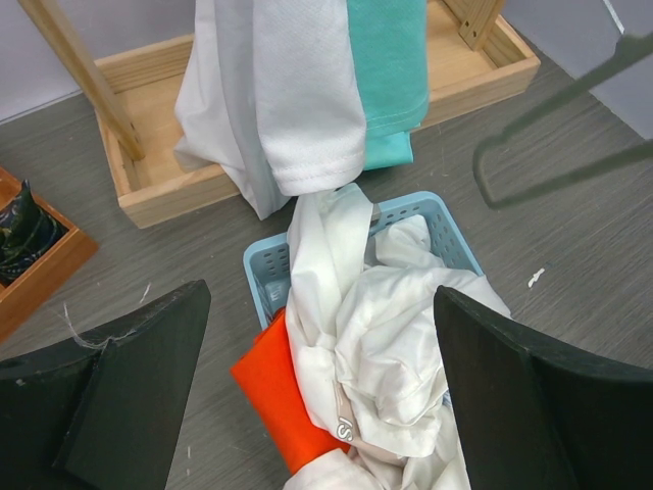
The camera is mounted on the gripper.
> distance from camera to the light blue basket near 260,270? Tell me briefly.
Roughly 40.8 centimetres from the viewpoint.
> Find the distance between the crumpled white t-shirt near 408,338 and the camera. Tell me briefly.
Around 29.6 centimetres.
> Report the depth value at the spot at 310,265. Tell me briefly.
Looks like 35.4 centimetres.
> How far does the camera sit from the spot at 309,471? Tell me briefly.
The depth is 28.8 centimetres.
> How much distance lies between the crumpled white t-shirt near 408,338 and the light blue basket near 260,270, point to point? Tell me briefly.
Around 17.5 centimetres, point to point.
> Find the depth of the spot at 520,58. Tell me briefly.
55.0 centimetres from the camera.
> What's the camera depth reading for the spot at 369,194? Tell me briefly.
About 50.7 centimetres from the camera.
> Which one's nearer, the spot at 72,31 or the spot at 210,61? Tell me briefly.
The spot at 72,31 sits closer.
